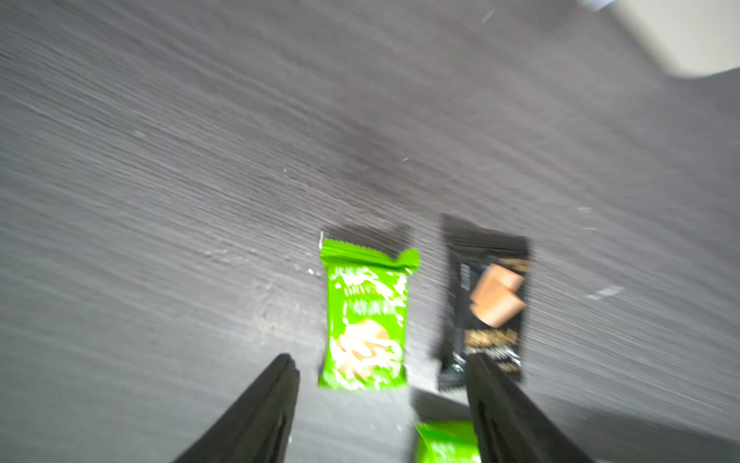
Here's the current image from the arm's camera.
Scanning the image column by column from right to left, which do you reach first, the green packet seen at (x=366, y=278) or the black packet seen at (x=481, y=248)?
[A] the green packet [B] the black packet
B
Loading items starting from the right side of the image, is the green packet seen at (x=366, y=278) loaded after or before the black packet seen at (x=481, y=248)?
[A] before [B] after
B
